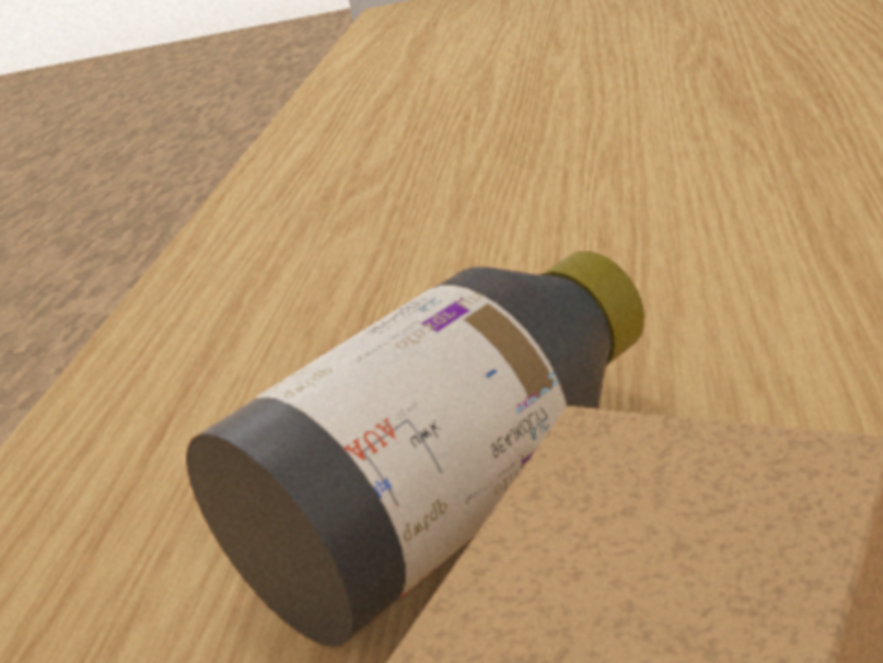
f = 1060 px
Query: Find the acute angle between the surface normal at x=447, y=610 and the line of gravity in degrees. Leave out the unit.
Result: 0
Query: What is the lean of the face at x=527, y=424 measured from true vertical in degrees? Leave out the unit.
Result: 9
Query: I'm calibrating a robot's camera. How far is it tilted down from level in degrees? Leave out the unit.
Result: 27
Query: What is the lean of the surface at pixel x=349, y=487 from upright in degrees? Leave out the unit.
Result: 35
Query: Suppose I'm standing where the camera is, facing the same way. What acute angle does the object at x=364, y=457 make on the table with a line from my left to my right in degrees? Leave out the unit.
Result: 44
